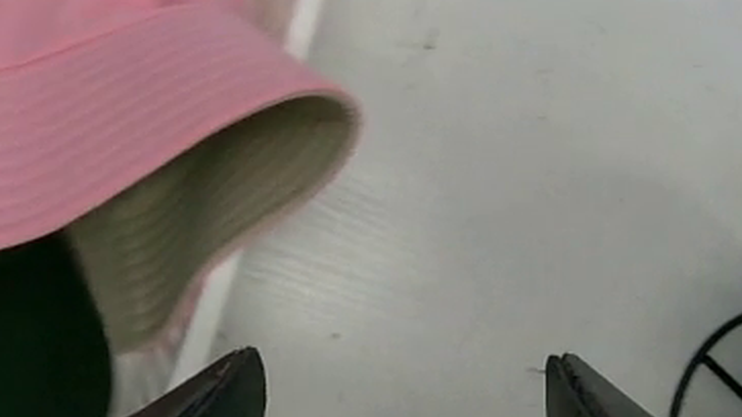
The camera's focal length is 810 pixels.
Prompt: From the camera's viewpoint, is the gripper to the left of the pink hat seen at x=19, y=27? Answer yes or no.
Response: No

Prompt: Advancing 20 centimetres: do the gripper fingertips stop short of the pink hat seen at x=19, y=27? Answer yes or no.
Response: No

